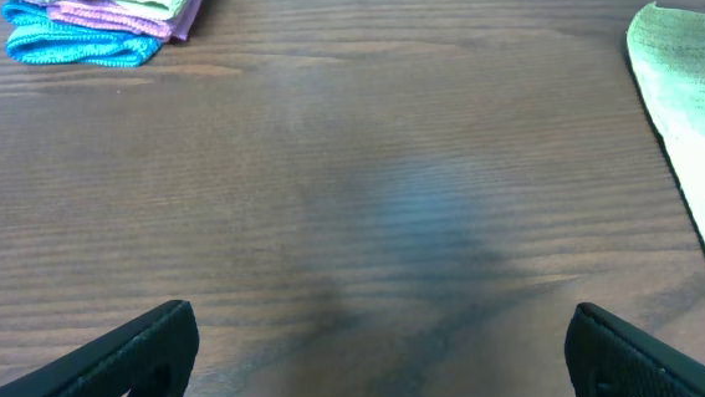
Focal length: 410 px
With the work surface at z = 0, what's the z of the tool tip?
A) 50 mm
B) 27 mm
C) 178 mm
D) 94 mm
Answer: D
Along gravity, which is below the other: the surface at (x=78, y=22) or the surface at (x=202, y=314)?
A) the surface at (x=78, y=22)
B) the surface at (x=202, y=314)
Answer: B
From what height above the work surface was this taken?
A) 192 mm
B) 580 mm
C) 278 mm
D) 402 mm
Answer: A
